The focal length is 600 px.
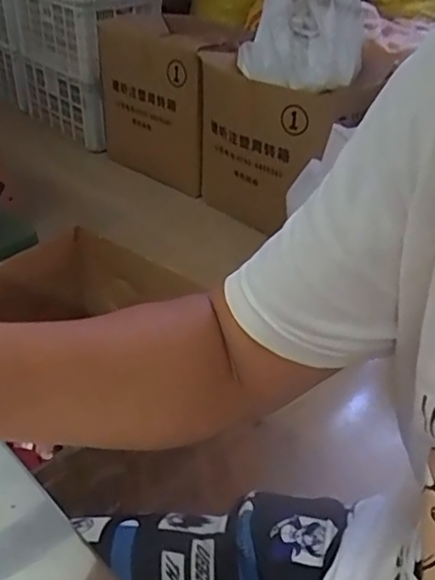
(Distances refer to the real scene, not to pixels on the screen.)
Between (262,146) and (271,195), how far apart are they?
16.8cm

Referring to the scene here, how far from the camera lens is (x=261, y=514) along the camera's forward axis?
0.534m

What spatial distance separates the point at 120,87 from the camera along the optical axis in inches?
93.95

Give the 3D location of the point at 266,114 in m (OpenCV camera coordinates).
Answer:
(0.153, -0.556, 1.900)

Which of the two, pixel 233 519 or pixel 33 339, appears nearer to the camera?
pixel 33 339

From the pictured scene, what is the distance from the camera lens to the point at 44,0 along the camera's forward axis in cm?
250.2

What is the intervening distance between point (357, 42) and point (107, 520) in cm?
158.5

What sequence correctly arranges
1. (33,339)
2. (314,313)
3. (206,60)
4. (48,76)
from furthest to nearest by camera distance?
1. (48,76)
2. (206,60)
3. (314,313)
4. (33,339)

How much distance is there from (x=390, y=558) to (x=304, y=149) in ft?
5.151

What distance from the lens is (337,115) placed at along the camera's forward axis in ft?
5.929

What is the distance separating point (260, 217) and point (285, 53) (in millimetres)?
541

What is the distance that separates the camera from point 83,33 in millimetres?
2414

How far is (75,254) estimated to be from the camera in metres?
1.154

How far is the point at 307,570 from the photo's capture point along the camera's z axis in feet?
1.597

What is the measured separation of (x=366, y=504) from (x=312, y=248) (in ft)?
1.054

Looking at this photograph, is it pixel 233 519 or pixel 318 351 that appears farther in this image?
pixel 233 519

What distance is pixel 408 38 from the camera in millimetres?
2221

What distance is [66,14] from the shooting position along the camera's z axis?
244.8 cm

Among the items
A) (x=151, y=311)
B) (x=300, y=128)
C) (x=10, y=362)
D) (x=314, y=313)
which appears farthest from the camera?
(x=300, y=128)

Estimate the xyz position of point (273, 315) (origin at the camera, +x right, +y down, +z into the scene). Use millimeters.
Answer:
(32, 15, 345)

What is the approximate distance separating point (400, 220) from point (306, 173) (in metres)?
1.344

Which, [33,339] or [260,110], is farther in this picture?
[260,110]

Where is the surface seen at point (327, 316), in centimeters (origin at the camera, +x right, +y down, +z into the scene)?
(5.9, 1.4, 32.3)
